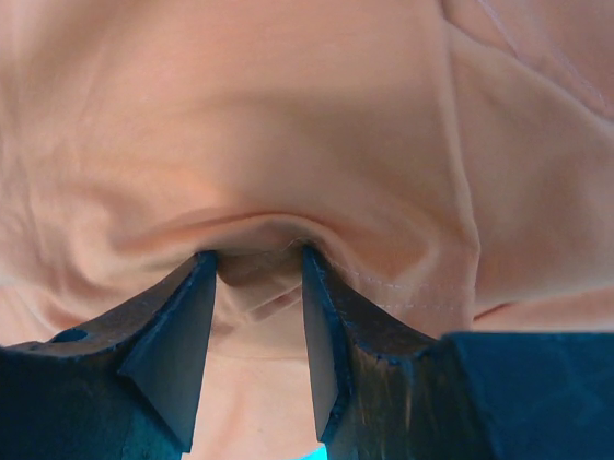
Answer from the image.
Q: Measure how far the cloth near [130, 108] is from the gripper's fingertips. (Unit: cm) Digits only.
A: 6.4
